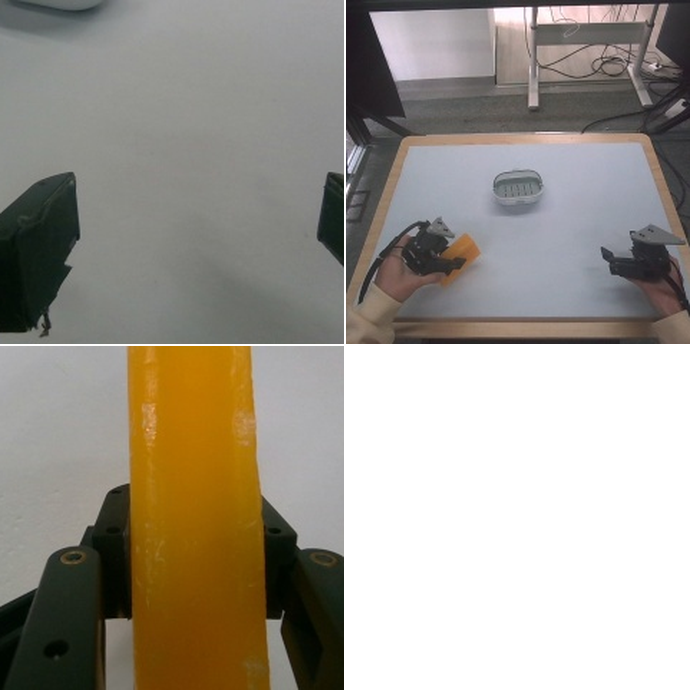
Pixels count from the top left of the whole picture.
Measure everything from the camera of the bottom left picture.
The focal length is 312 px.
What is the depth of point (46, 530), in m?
0.162
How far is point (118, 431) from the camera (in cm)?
17.6
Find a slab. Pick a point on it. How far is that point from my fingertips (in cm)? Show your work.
Where the fingertips would meet: pixel (174, 504), depth ≈ 10.8 cm
Slab: pixel (194, 518), depth ≈ 7.5 cm
Forward = object depth − fingertip depth = 7.5 − 10.8 = -3.3 cm
Right of the fingertips ≈ 0.3 cm
Down from the fingertips ≈ 0.5 cm
Straight-line distance = √(forward² + right² + down²) = √((-3.3)² + 0.3² + 0.5²) = 3.4 cm
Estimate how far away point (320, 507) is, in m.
0.176
